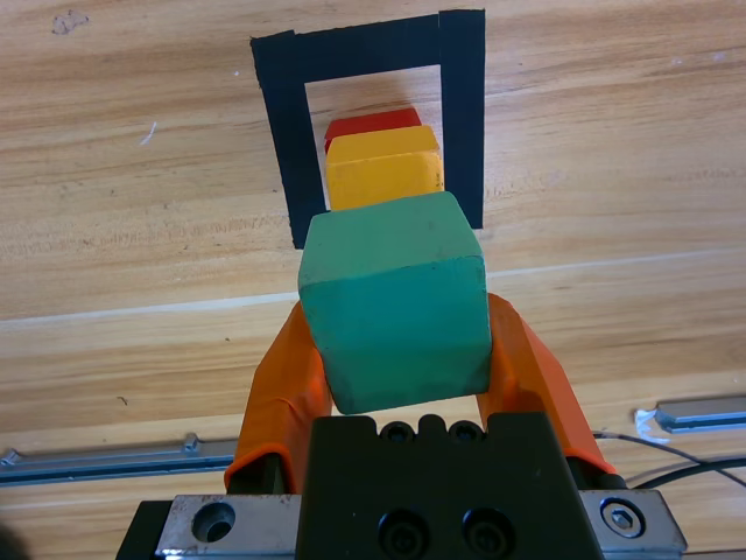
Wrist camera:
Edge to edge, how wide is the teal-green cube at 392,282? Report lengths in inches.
1.7
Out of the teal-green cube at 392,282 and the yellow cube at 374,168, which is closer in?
teal-green cube
